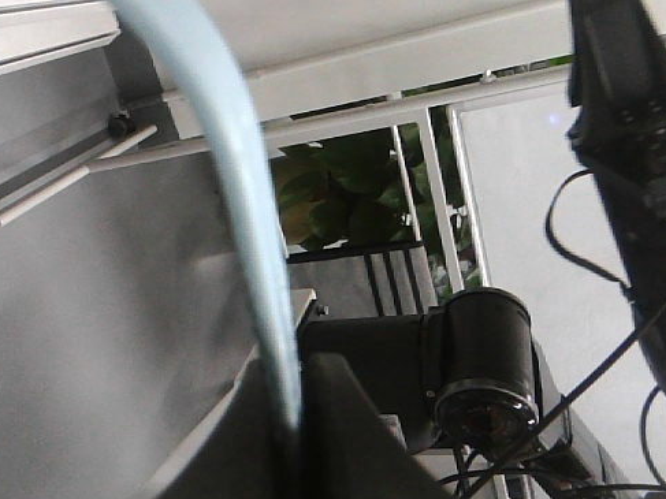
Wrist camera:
Need to know the nearer one: the spot at (x=650, y=279) or the spot at (x=265, y=305). Tell me briefly.
The spot at (x=265, y=305) is nearer.

Need to know the nearer one: the spot at (x=650, y=51) or the spot at (x=119, y=114). Tell me briefly.
The spot at (x=650, y=51) is nearer.

Need to know the nearer one: the spot at (x=123, y=136) or the spot at (x=320, y=346). Tell me briefly.
The spot at (x=320, y=346) is nearer.

How far are the spot at (x=650, y=51) and the spot at (x=320, y=346) from each other? Tell me briefly.
Around 27.0 cm, point to point.

Tell me how far into the scene the spot at (x=60, y=444) sits, measured from the camera. Tell me briefly.
Roughly 142.7 cm from the viewpoint.

what is distance between the spot at (x=265, y=305) and the spot at (x=60, y=444)
Tell me briefly.
Estimated: 150.6 cm.

